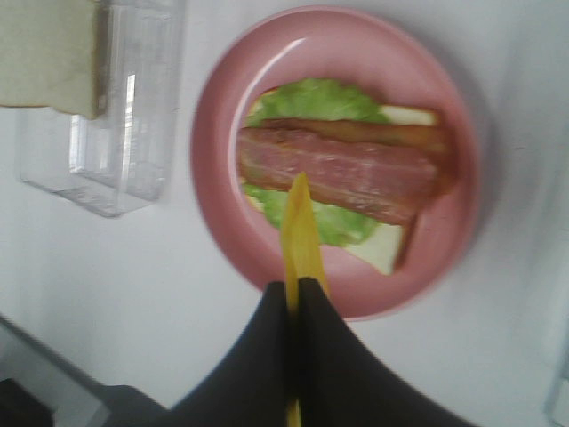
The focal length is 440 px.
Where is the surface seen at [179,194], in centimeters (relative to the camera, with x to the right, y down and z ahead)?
(-9.3, -0.2, 39.5)

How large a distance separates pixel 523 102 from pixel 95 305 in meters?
0.428

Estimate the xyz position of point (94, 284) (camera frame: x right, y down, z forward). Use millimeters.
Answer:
(-196, 91, 463)

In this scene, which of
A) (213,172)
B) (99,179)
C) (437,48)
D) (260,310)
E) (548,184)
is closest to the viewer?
(260,310)

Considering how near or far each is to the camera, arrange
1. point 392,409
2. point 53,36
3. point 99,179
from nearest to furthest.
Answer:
point 392,409
point 53,36
point 99,179

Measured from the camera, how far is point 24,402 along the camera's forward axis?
0.521m

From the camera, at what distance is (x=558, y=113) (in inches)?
10.05

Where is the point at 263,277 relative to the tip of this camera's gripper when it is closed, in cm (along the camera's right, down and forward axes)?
(-1.5, 2.9, 20.7)

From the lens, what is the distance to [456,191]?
272mm

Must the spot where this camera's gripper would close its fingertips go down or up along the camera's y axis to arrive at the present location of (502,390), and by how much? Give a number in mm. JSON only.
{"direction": "down", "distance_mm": 91}

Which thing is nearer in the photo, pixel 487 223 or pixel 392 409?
pixel 392 409

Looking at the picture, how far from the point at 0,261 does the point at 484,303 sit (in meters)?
0.534

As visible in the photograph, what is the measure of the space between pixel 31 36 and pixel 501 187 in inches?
15.08

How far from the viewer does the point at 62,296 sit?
0.491 meters

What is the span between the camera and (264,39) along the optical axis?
0.314m

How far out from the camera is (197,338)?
40.2 centimetres

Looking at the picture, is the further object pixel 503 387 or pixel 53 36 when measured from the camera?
pixel 53 36

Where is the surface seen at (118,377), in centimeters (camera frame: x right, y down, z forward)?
(-17.0, 18.7, 46.1)

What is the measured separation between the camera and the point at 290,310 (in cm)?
10.2

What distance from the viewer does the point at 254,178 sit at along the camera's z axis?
31.2 centimetres

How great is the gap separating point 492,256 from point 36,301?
0.483 metres

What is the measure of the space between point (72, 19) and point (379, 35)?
270mm

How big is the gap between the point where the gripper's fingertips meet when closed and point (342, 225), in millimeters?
172

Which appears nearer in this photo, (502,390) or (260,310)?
(260,310)

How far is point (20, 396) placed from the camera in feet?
1.726

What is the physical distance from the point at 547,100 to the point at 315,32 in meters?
0.150

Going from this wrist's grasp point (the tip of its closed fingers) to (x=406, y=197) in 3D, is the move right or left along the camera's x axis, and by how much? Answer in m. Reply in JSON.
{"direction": "right", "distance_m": 0.073}
